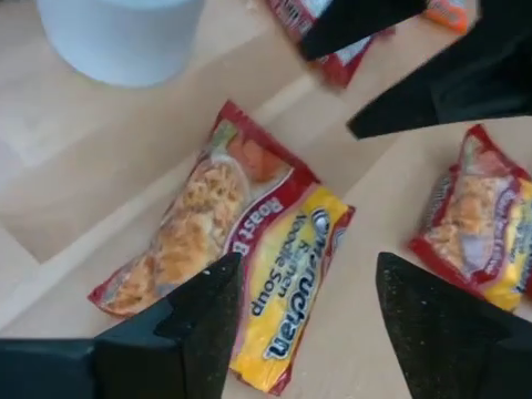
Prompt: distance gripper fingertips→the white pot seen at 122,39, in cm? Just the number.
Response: 16.6

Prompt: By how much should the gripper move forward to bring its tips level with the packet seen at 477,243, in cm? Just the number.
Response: 15.7

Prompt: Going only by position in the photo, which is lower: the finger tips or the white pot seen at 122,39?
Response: the finger tips

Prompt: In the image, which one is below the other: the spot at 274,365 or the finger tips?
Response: the spot at 274,365

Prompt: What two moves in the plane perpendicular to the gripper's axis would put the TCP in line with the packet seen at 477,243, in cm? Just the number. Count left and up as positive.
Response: [-14.8, -7.0]

